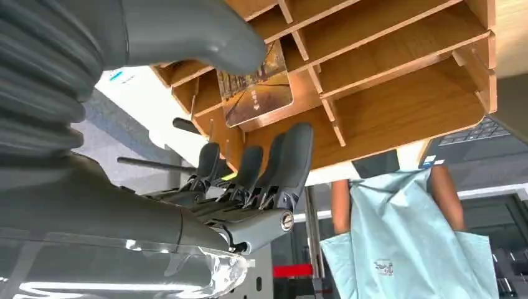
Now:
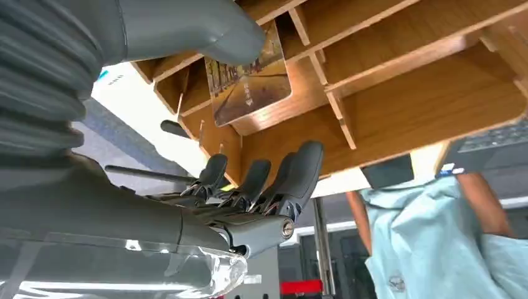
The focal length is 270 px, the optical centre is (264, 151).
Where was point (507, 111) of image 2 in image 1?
[468, 118]
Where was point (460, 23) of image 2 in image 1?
[432, 48]
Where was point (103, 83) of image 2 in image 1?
[116, 82]
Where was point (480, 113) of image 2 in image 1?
[447, 118]
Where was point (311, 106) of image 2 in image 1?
[307, 107]
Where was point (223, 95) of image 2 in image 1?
[233, 100]
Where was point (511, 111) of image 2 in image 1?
[472, 118]
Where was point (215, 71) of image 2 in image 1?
[226, 79]
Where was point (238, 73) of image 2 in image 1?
[247, 81]
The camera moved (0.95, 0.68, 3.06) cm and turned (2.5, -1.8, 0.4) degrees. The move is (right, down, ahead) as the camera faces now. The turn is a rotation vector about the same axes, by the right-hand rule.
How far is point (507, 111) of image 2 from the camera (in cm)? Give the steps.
Match in image 1: (468, 118)
Lens distortion: small
Corrected for the turn = (468, 118) rotated by (-2.5, 1.8, -0.4) degrees = (480, 128)
Disparity in x = 480 - 507 = -27 px
Pixels from centre = 480 - 264 = 216 px
Depth = (focal length * move right - pixels from centre * move ahead) / disparity = (270 * 0.95 - 216 * 3.06) / (-27) = (256.5 - 660.96) / (-27) = -404.46 / (-27) = 15.0 cm
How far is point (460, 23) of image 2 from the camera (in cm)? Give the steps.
Match in image 1: (432, 48)
Lens distortion: small
Corrected for the turn = (432, 48) rotated by (-2.5, 1.8, -0.4) degrees = (441, 58)
Disparity in y = 58 - 23 = 35 px
Pixels from centre = 58 - 151 = -93 px
Depth = (focal length * move down - pixels from centre * move ahead) / disparity = (270 * 0.68 - (-93) * 3.06) / 35 = (183.6 - (-284.58)) / 35 = 468.18 / 35 = 13.4 cm
